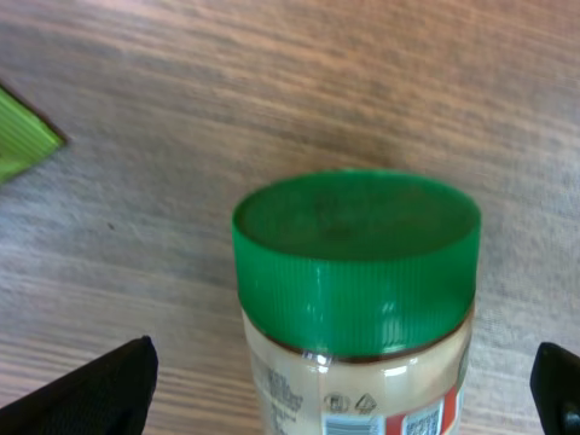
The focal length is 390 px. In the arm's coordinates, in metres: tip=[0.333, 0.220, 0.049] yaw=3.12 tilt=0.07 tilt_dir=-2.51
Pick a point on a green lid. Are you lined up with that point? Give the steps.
Green lid: at (341, 277)
Spot straight below the gripper: (343, 360)
Offset right in the image ≈ -0.001 m
Offset up in the image ≈ 0.025 m
Image right, in the arm's axes = (cos(yaw), sin(yaw)) = (cos(3.12), sin(3.12)) = (-1.000, 0.022)
Image up, in the arm's axes = (-sin(yaw), cos(yaw)) = (-0.022, -1.000)
Move = offset right * image right + offset up * image up = -0.001 * (-1.000, 0.022) + 0.025 * (-0.022, -1.000) = (0.000, -0.025) m
Goal = tip + move = (0.333, 0.220) + (0.000, -0.025) = (0.333, 0.195) m
Distance to move = sqrt(0.000^2 + (-0.025)^2) = 0.025 m
Lined up (within 0.02 m)? 0.025 >= 0.02, so no
